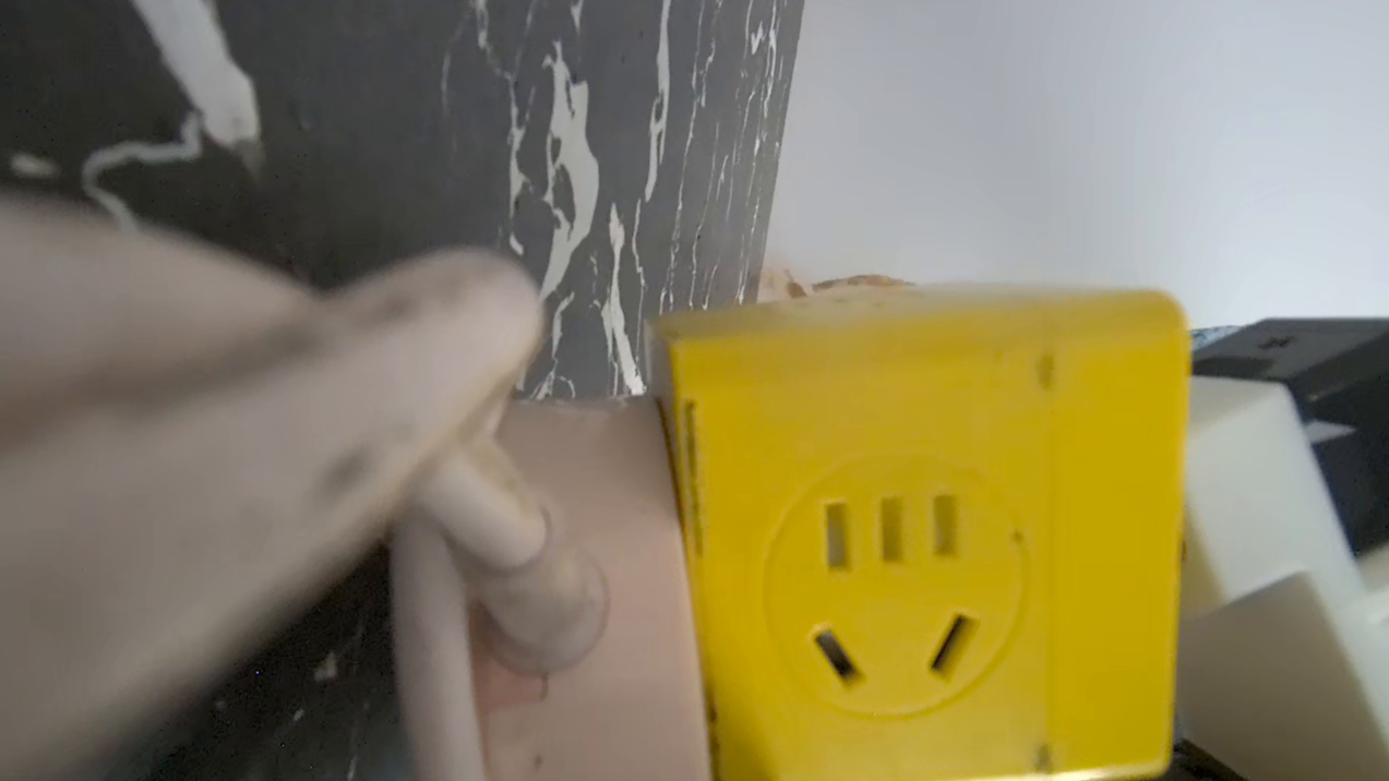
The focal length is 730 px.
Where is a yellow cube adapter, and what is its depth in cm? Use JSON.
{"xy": [932, 446], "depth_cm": 7.8}
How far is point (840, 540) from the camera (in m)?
0.079
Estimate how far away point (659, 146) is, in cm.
18.6
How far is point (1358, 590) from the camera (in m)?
0.097
